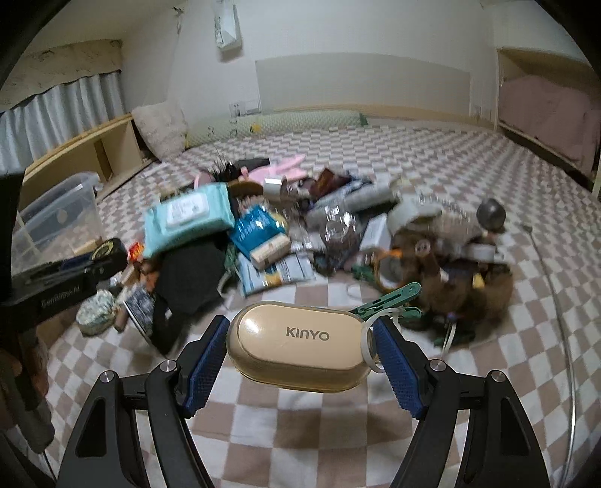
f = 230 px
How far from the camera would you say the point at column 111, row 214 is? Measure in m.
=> Roughly 0.547 meters.
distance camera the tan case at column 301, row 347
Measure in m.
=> Somewhere near 0.093 meters.
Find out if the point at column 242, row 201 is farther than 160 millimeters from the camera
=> Yes
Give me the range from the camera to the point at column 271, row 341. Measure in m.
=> 0.094 meters, roughly.
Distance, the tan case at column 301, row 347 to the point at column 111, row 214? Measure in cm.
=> ~78.1 centimeters
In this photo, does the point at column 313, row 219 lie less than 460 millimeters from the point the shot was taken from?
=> Yes
